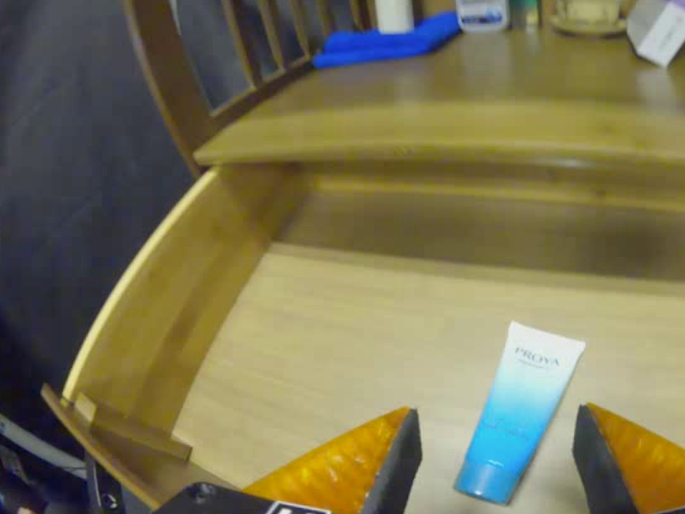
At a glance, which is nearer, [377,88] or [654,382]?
[654,382]

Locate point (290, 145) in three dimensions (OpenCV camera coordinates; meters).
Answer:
(-0.040, -0.083, 0.265)

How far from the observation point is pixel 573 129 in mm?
178

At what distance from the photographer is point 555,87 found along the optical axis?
222mm

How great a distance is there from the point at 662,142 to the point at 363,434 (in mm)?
203

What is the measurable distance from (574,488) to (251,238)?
12.74 inches

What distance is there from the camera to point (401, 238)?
32.0cm

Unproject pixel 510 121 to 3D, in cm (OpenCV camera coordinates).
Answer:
(8.8, -8.8, 20.1)

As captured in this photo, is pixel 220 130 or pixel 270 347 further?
pixel 220 130

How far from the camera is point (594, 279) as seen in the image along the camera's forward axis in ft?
0.731

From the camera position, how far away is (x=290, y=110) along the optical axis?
0.328m

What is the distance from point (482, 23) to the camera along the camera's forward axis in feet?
1.235

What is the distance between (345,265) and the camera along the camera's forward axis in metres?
0.322

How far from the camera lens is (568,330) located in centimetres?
20.7

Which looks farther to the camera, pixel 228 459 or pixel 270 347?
pixel 270 347

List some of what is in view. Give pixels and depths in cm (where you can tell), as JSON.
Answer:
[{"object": "drawer", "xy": [244, 297], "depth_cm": 34.3}, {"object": "blue cloth", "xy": [387, 40], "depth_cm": 36.7}, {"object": "single tube", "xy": [520, 411]}, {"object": "lidded bowl", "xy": [587, 4], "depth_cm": 27.1}, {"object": "countertop", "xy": [557, 122], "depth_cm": 18.6}]

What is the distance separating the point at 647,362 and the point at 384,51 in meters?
0.393

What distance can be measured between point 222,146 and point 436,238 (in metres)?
0.196
